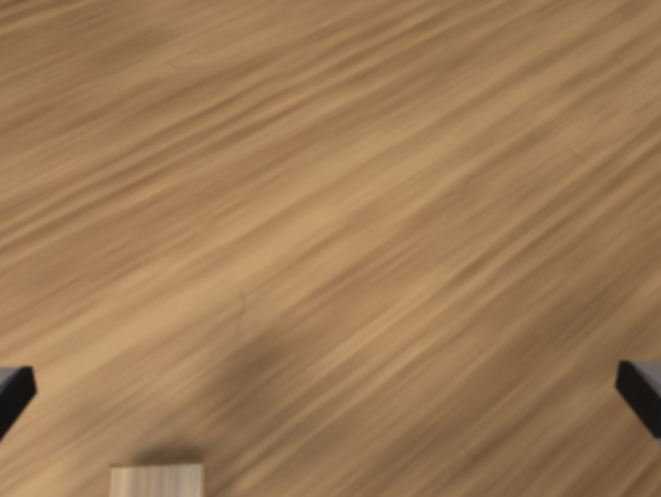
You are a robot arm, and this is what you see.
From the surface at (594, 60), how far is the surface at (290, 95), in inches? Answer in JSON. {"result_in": 6.5}
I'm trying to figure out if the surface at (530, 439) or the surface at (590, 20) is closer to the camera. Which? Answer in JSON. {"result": "surface at (530, 439)"}
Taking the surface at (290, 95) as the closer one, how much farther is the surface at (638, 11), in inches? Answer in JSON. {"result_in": 2.4}
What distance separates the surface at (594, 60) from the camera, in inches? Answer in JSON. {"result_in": 12.4}
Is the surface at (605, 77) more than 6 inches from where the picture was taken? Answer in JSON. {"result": true}
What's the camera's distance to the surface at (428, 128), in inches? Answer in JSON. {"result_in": 11.1}
